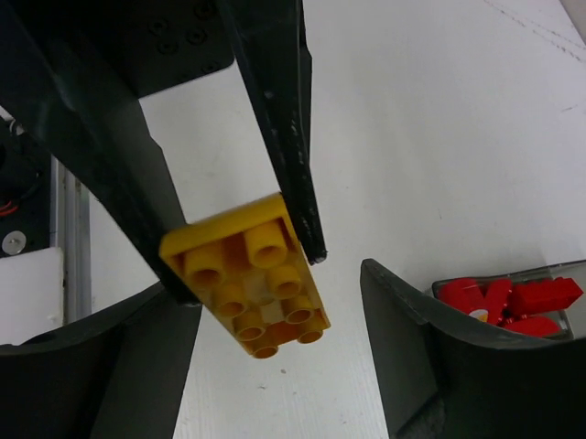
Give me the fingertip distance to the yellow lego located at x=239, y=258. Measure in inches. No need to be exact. 2 in
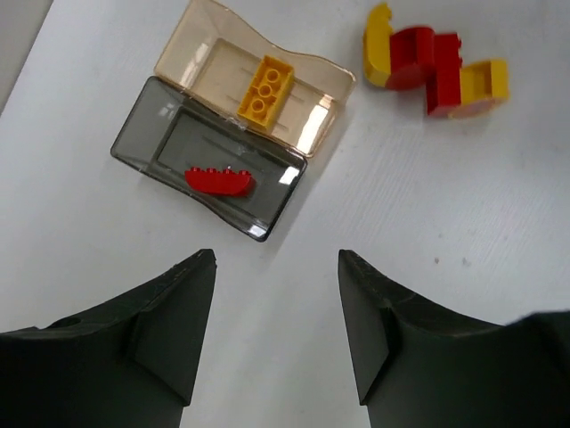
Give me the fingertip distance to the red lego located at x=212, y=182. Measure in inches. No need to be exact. 8 in
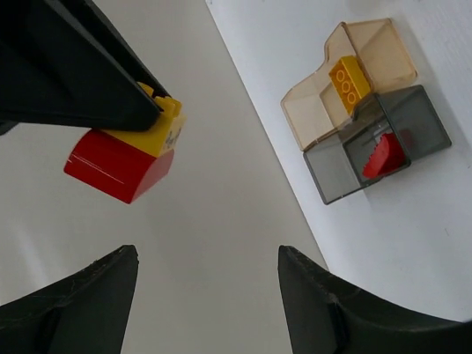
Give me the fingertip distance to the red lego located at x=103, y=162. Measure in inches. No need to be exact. 2 in
